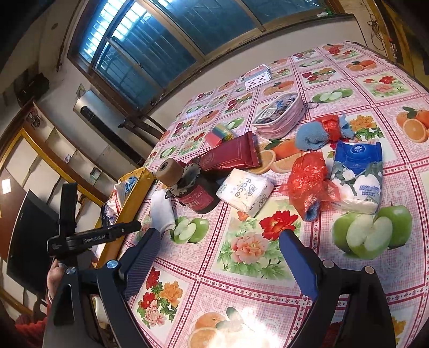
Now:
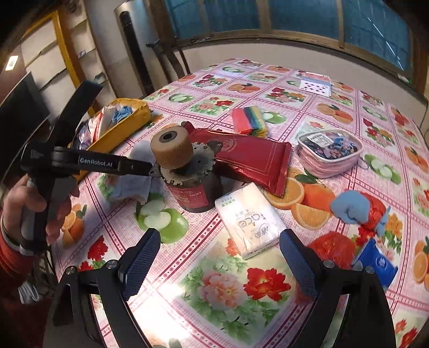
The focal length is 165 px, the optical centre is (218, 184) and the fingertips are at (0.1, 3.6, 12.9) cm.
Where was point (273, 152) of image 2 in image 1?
[239, 142]
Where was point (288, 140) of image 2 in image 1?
[250, 130]
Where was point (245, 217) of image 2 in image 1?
[238, 189]
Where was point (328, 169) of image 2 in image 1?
[281, 126]
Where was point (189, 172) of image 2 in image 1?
[188, 182]
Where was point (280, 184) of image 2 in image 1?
[254, 158]
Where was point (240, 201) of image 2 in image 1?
[231, 183]
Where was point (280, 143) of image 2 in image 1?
[243, 135]
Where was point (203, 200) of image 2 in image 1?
[208, 197]
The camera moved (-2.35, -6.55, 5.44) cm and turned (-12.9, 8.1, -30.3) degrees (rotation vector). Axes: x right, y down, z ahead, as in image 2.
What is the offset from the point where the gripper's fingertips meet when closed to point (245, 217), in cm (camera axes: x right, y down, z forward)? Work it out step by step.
In image 1: (238, 189)
Lens distortion: small
Corrected for the turn = (238, 189) rotated by (12.9, -8.1, 30.3) degrees = (220, 157)
Parallax in y = 157 - 217 = -60 px
Pixels from centre = 157 - 184 = -27 px
Depth = (focal length * move down - pixels from centre * move ahead) / parallax = (165 * (-6.55) - (-27) * 5.44) / (-60) = (-1080.75 - (-146.88)) / (-60) = -933.87 / (-60) = 15.6 cm
Right of the camera = (x - centre x) * depth / focal length = (245 - 218) * 15.6 / 165 = 2.6 cm
Down from the camera = (y - centre y) * depth / focal length = (217 - 184) * 15.6 / 165 = 3.1 cm
Offset = (right, down, depth) - fingertips = (2.6, 3.1, 15.6) - (0.1, 3.6, 12.9) = (2.5, -0.5, 2.7) cm
Between the fingers? no
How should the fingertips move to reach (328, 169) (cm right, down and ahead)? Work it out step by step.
In image 1: (281, 126)
Lens distortion: large, but it has little effect on this depth
Corrected for the turn = (281, 126) rotated by (12.9, -8.1, 30.3) degrees = (291, 123)
Parallax in y = 123 - 169 = -46 px
Pixels from centre = 123 - 184 = -61 px
Depth = (focal length * move down - pixels from centre * move ahead) / parallax = (165 * (-6.55) - (-61) * 5.44) / (-46) = (-1080.75 - (-331.84)) / (-46) = -748.91 / (-46) = 16.3 cm
Right of the camera ≈ 13.0 cm
Down from the camera ≈ -1.7 cm
Offset = (right, down, depth) - fingertips = (13.0, -1.7, 16.3) - (0.1, 3.6, 12.9) = (12.9, -5.3, 3.4) cm
Between the fingers? no
